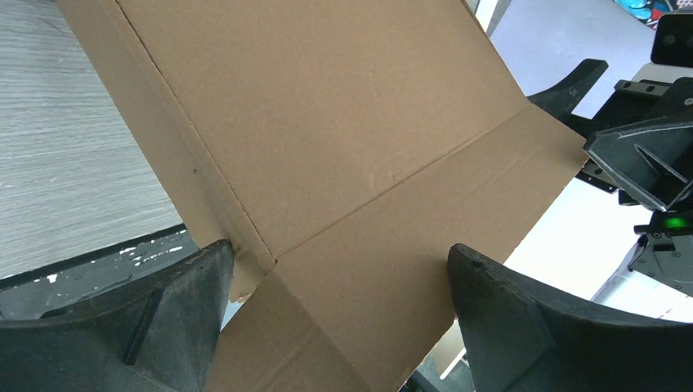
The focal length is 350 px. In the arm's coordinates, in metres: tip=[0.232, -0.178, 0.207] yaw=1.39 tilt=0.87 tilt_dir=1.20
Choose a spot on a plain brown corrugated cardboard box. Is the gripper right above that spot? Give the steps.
Plain brown corrugated cardboard box: at (352, 149)
Going straight down, the gripper lands at: (340, 240)
Gap right in the picture ~ 0.033 m
Gap up in the picture ~ 0.013 m
Picture right, in the arm's axes = (cos(yaw), sin(yaw)) = (cos(1.39), sin(1.39)) = (0.180, 0.984)
Picture up, in the arm's axes = (-sin(yaw), cos(yaw)) = (-0.984, 0.180)
Move = gap right * picture right + gap up * picture up = 0.033 * (0.180, 0.984) + 0.013 * (-0.984, 0.180) = (-0.007, 0.035) m
Goal = tip + move = (0.232, -0.178) + (-0.007, 0.035) = (0.225, -0.143) m
Distance to move = sqrt((-0.007)**2 + 0.035**2) = 0.036 m
Lined up (within 0.02 m)? 0.036 >= 0.02, so no
